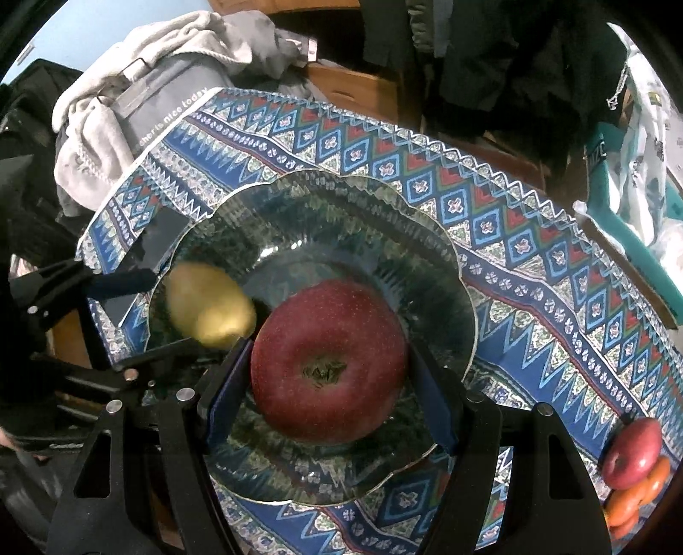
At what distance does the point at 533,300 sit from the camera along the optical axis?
146 mm

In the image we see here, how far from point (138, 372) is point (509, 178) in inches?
12.24

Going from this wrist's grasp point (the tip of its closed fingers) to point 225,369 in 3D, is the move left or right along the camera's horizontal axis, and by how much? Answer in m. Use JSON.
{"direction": "left", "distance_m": 0.040}

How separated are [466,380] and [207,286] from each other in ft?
0.614

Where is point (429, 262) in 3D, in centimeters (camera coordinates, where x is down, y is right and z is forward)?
(-0.9, 6.3, 16.1)

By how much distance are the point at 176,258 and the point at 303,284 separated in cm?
11.8

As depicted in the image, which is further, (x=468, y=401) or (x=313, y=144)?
(x=313, y=144)

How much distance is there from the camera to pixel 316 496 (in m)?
0.145

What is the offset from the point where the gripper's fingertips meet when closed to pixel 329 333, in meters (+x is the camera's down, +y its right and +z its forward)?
(-0.017, -0.002, -0.040)

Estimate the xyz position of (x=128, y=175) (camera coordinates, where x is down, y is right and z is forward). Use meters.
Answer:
(-0.169, -0.339, 0.320)

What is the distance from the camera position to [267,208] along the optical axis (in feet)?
0.717

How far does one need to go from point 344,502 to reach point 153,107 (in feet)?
1.849

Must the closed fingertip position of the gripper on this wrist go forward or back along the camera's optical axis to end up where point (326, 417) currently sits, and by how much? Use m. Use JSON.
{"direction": "back", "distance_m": 0.049}

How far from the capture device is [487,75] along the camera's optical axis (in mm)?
249

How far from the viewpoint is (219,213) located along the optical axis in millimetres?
215

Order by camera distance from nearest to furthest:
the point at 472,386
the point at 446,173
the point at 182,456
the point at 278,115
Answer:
1. the point at 182,456
2. the point at 472,386
3. the point at 446,173
4. the point at 278,115

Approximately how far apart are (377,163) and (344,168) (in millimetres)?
33

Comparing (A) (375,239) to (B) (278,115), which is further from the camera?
(B) (278,115)

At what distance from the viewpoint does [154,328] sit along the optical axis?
181 millimetres

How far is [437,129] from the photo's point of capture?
585mm

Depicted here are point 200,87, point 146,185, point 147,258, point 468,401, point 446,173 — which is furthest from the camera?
point 200,87

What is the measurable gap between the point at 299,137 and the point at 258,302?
0.187 m

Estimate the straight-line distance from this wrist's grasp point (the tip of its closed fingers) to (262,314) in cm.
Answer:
10.2

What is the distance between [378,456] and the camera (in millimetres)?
145

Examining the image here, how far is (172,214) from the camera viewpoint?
279 mm

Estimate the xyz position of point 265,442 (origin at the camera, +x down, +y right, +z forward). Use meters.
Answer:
(0.129, -0.051, 0.171)
